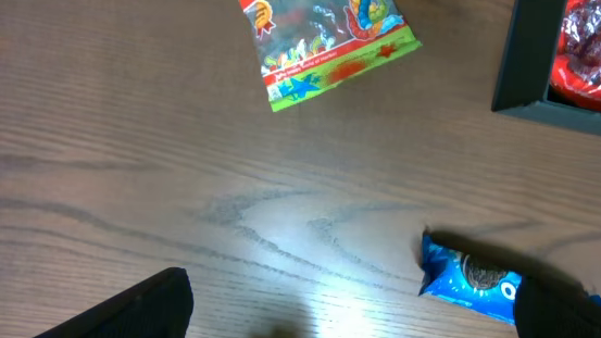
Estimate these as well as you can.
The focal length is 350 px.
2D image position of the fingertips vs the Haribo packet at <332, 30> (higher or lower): lower
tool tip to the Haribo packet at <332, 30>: 0.247 meters
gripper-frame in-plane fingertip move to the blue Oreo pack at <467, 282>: right 0.100 meters, down 0.150 meters
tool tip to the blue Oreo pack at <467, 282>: 0.237 meters
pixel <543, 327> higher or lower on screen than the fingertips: lower
